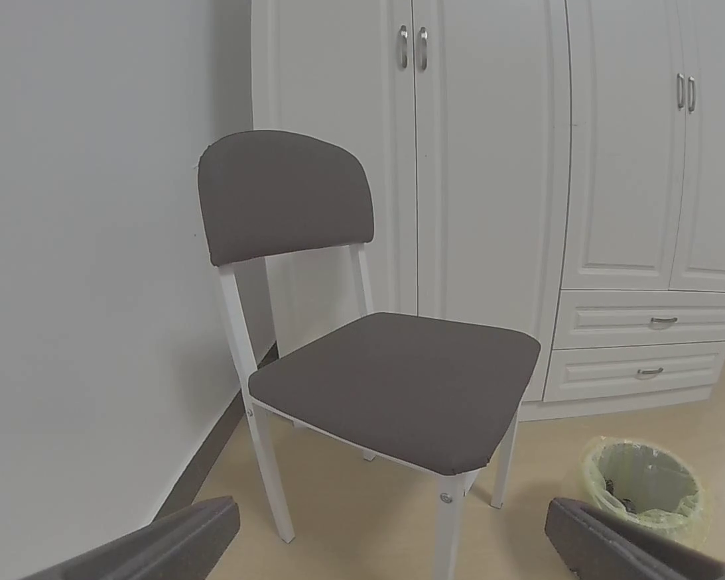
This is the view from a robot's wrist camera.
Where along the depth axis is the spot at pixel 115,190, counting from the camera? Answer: 63.1 centimeters.
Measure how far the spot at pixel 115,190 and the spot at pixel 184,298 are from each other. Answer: 32.9 centimeters.
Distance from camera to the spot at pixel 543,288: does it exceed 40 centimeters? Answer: Yes.
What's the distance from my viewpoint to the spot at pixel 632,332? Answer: 87.4 centimeters.
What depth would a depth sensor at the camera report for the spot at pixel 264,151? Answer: 53.0 centimeters.
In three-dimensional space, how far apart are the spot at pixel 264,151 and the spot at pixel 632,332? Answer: 109.9 centimeters.
